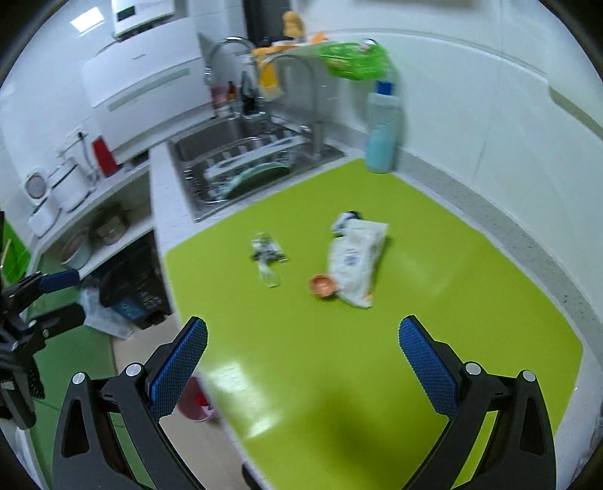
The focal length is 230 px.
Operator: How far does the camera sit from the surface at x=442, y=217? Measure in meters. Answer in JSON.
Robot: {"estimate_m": 0.382}
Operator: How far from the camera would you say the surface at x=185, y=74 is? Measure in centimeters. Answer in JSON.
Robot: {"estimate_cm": 67.4}
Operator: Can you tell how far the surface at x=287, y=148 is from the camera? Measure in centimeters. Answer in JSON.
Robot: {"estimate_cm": 43.5}
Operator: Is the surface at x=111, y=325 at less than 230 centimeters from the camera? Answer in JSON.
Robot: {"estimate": true}
